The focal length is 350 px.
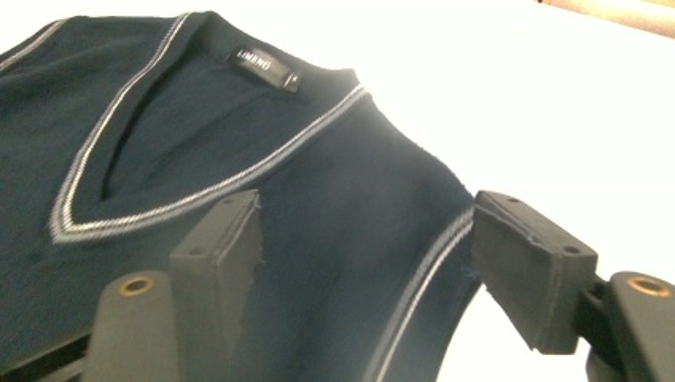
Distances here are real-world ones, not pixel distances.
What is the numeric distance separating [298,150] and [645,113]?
22.7cm

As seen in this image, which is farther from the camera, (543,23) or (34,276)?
(543,23)

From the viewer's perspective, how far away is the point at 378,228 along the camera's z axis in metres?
0.184

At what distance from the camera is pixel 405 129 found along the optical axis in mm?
221

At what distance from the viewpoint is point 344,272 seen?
6.70 inches

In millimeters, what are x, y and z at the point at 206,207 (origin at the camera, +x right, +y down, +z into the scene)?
(-73, 10, 193)

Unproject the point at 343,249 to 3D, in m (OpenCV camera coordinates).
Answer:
(0.003, 0.030, 0.177)

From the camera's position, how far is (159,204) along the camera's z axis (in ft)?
0.641

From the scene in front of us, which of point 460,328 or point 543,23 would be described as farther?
point 543,23

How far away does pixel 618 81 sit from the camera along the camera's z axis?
0.241 metres

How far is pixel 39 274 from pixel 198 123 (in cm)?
11.9

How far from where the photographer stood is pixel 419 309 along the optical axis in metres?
0.160

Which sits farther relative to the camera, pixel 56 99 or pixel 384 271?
pixel 56 99

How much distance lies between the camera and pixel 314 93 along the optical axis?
0.243 metres

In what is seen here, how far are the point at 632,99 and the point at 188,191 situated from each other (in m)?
0.294

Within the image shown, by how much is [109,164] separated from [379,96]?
179 millimetres

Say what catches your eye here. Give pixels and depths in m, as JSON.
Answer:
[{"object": "vest", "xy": [319, 183], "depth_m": 0.200}]

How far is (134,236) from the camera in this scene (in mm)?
185
